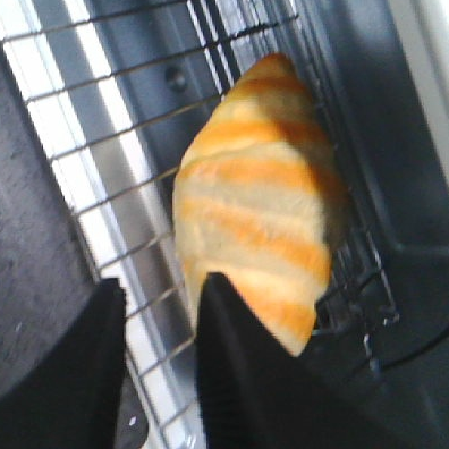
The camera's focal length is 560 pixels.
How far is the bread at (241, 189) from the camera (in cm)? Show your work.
True size ~ 6.3 cm
Edges: (180, 169), (340, 222)
Size in pixels = sqrt((340 - 180)**2 + (222 - 169)**2) = 169 px
Depth = focal length * true size / size in pixels = 560 * 6.3 / 169 = 20.9 cm
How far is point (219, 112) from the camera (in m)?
0.219
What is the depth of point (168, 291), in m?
0.272
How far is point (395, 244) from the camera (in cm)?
36.3
